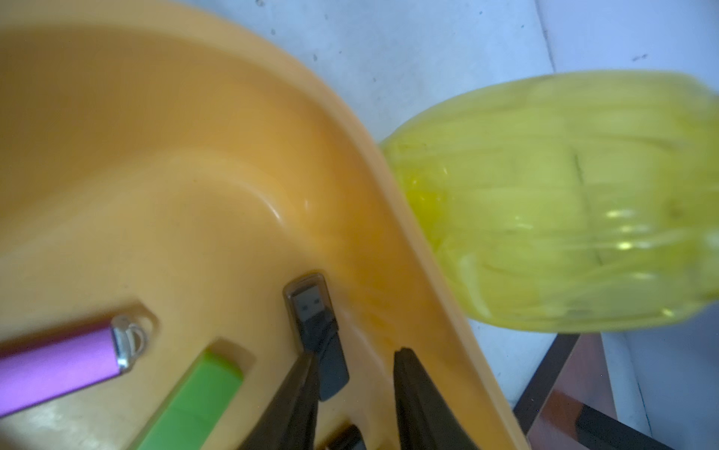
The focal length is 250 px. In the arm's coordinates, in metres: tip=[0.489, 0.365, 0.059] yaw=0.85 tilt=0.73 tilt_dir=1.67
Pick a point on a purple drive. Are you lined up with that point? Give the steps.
Purple drive: at (81, 353)
Spot straight below the gripper: (329, 341)
Gap right in the picture ≈ -0.081 m
Gap up in the picture ≈ 0.012 m, ignoring height (the point only appears below the landing spot because of the viewpoint)
Picture right, in the arm's axes = (cos(yaw), sin(yaw)) = (cos(0.85), sin(0.85)) = (0.660, 0.751)
Picture up, in the arm's axes = (-sin(yaw), cos(yaw)) = (-0.751, 0.660)
Move = gap right * picture right + gap up * picture up = -0.081 * (0.660, 0.751) + 0.012 * (-0.751, 0.660) = (-0.062, -0.053) m
Target = tip + move = (0.489, 0.365) + (-0.062, -0.053) = (0.427, 0.312) m
Distance to move = sqrt((-0.062)^2 + (-0.053)^2) = 0.082 m
Lined up (within 0.02 m)? 0.082 >= 0.02, so no
